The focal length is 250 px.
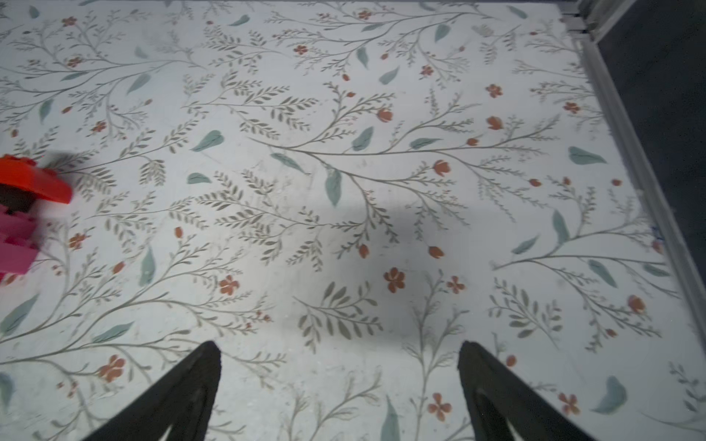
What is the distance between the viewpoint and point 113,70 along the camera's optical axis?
0.278 meters

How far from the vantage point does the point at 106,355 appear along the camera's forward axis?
177mm

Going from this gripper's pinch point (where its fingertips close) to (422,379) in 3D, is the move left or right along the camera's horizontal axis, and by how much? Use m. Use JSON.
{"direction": "right", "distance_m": 0.054}

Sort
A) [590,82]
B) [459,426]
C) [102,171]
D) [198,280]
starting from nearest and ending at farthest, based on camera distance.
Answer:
[459,426] → [198,280] → [102,171] → [590,82]

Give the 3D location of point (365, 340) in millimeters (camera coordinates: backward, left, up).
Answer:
(-178, -17, -83)

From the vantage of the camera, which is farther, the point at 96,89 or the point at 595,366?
the point at 96,89

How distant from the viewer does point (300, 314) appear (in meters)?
0.185

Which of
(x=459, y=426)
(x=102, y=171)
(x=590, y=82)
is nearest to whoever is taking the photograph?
(x=459, y=426)

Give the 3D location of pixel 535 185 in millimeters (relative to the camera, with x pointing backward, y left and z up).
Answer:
(-219, -172, 26)

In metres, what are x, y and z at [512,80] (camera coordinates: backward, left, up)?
(-0.265, -0.182, 0.136)

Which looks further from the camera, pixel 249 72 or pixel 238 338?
pixel 249 72

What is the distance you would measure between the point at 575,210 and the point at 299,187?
23.9 centimetres

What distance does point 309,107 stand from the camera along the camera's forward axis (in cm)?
25.6

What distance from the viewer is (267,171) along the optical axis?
0.229 m

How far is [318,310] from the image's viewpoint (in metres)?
0.185

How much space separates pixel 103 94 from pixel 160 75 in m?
0.061

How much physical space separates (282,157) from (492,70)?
244 mm

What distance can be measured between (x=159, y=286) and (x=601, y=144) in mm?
408

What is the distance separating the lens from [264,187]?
0.223 metres

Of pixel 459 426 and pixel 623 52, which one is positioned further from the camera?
pixel 623 52

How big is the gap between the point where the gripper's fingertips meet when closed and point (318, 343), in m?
0.091

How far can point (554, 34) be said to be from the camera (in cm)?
28.8

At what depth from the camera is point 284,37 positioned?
0.294m

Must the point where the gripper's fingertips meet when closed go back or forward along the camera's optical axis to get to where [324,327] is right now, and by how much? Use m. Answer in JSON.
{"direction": "forward", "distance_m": 0.086}

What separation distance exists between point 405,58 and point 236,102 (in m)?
0.191

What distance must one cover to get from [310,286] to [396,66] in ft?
0.782

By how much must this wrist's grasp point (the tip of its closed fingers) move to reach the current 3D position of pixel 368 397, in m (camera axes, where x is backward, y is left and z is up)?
(-0.071, -0.017, -0.062)
